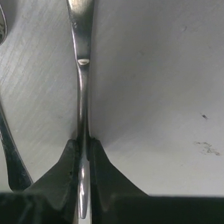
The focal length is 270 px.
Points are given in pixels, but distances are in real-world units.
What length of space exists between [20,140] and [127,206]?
13.1 centimetres

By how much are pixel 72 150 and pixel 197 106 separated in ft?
0.199

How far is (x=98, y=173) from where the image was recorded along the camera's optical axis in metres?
0.095

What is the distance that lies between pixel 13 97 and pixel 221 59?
9.5cm

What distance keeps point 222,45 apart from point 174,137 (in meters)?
0.055

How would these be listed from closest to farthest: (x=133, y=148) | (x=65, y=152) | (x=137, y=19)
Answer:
(x=137, y=19)
(x=65, y=152)
(x=133, y=148)

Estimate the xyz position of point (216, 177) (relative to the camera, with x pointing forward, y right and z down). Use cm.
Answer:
(16.7, 6.3, 4.0)

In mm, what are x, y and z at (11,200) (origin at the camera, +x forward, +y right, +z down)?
(33, -13, 11)

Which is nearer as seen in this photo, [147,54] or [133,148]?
[147,54]

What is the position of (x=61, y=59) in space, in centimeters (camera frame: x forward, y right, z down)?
(11.3, -2.2, -2.2)

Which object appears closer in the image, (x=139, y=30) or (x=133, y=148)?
(x=139, y=30)

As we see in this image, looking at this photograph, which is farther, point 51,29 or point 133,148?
point 133,148

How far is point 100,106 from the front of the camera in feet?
0.431

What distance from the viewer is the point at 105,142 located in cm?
15.0

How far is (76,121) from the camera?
0.139m

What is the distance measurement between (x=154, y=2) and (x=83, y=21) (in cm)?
2.6

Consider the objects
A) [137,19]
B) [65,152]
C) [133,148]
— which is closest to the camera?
[137,19]

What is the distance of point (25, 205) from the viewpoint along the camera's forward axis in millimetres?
33

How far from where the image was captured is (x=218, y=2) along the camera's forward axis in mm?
95

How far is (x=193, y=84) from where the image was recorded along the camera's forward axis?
12.0 cm

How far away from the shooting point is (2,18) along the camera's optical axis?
0.093 metres

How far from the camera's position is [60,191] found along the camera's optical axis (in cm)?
7.7

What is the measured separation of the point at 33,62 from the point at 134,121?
0.187 feet
